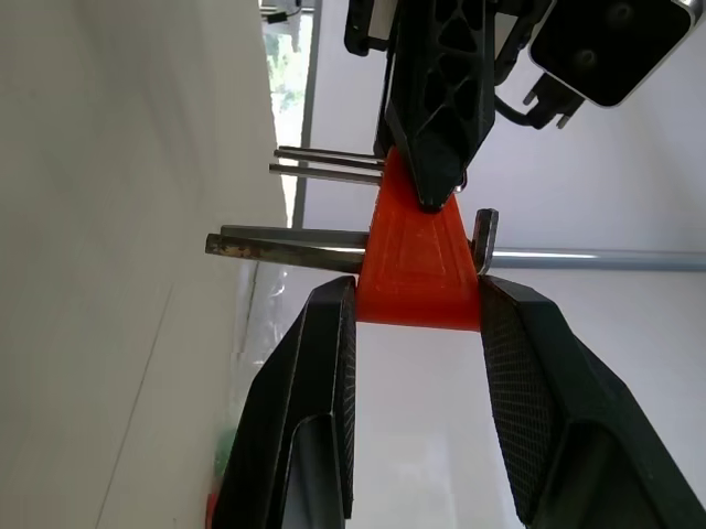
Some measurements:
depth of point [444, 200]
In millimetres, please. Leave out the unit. 105
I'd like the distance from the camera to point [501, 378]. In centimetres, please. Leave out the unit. 8.1
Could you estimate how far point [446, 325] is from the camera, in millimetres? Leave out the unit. 94
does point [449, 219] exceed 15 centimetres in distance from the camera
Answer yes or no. no
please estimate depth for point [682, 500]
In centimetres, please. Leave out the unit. 5.3
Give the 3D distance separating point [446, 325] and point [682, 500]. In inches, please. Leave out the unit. 1.9
